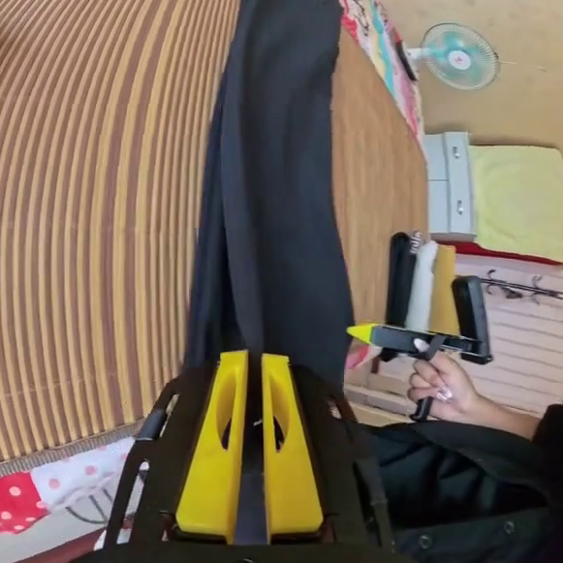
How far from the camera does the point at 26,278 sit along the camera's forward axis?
0.578 feet

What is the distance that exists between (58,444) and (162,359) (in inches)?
5.89

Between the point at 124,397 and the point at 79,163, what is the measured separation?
0.817 ft

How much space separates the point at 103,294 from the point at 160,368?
0.108m

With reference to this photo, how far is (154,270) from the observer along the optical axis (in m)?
0.283

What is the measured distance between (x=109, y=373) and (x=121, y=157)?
0.230 metres

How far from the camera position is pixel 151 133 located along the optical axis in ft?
0.924

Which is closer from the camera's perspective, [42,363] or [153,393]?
[42,363]

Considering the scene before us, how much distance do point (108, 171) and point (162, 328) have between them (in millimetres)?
184

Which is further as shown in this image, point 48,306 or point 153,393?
point 153,393

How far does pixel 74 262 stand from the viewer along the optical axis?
0.213 meters

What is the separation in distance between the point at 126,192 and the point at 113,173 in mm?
25

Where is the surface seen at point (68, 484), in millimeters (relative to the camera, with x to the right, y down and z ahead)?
(-219, 190, 166)

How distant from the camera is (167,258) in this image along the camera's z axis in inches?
11.67

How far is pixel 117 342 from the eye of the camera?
243 millimetres

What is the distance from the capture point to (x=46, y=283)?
19.1 cm

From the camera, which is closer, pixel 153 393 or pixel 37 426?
pixel 37 426

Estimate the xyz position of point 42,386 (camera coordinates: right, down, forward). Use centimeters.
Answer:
(-21.8, 7.9, 17.4)

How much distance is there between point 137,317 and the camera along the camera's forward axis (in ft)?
0.865

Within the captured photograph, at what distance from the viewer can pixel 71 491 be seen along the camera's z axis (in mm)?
167

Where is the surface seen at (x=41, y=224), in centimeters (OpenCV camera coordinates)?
(-20.9, -6.8, 18.9)
